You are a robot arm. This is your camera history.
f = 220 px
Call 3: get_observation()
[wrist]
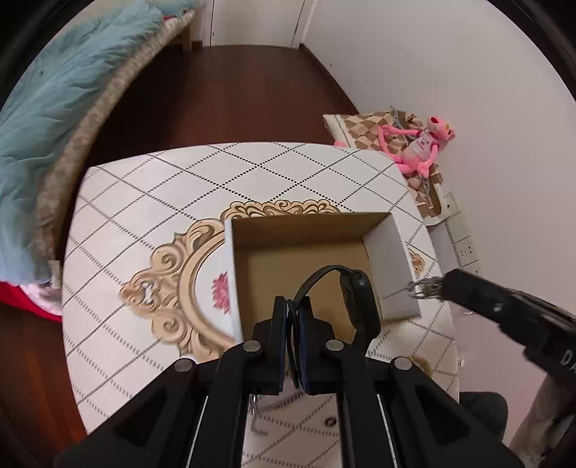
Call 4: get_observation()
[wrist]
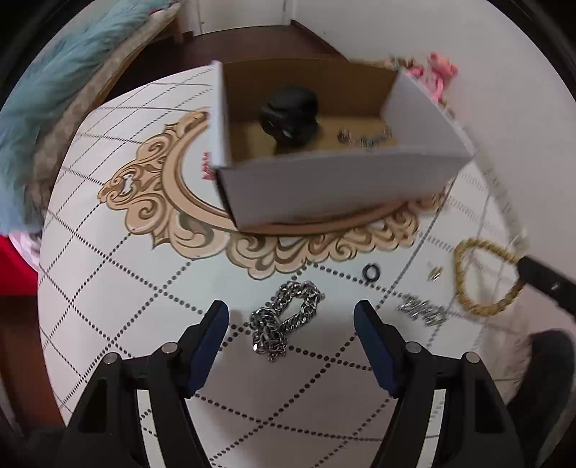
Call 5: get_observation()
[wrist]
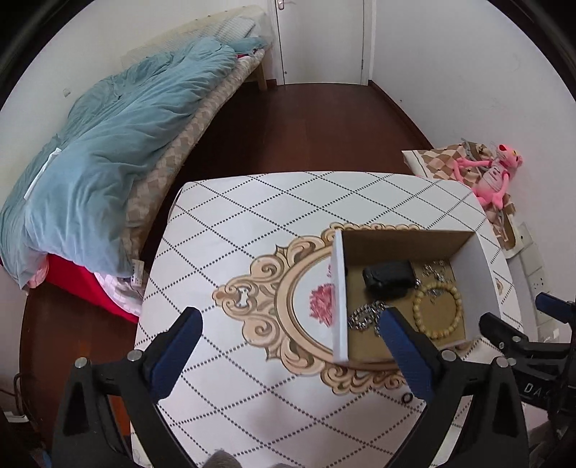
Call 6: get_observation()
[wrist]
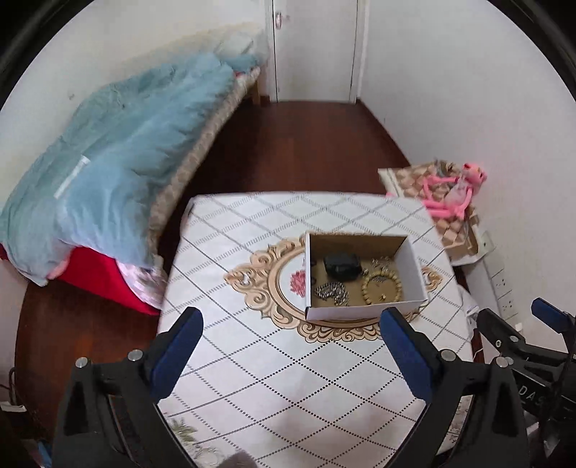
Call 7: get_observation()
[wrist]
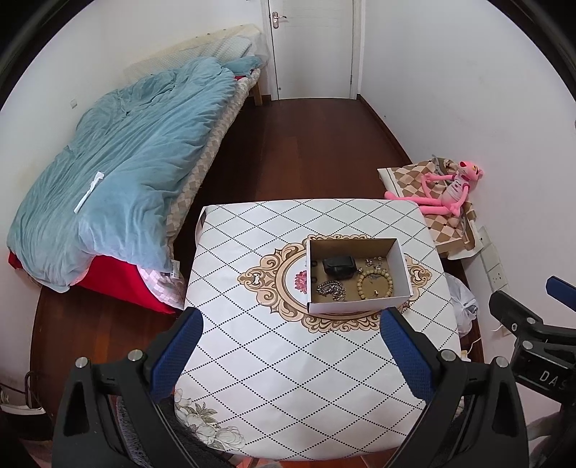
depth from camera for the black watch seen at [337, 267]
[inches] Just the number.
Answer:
15.5
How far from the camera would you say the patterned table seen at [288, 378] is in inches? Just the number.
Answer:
13.3
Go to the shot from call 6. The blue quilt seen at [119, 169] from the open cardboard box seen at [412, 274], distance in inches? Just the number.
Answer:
24.4
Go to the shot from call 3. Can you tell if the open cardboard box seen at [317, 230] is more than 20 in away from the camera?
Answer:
no
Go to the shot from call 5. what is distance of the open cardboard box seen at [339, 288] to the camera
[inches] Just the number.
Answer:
7.0
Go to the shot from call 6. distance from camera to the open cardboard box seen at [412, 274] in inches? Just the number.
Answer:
12.7
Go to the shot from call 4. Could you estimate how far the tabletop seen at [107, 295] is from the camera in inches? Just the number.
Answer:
5.0
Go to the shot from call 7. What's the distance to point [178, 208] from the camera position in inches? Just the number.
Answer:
23.6
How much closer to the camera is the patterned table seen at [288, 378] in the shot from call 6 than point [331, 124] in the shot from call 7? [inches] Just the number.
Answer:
54.8
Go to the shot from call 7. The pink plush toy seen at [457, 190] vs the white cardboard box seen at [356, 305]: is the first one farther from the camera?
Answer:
yes
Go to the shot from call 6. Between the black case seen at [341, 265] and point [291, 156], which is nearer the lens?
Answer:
black case seen at [341, 265]
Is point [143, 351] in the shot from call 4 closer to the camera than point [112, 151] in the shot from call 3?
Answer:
yes
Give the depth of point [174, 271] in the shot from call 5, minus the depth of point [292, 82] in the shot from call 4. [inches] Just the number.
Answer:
4.7
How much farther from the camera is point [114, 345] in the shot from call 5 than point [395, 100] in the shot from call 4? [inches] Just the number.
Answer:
17.4
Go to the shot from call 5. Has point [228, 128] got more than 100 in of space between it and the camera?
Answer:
no
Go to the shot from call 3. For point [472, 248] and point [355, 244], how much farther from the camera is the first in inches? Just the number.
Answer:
11.1
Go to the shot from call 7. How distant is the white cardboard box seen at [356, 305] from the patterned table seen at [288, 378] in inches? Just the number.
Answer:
6.9
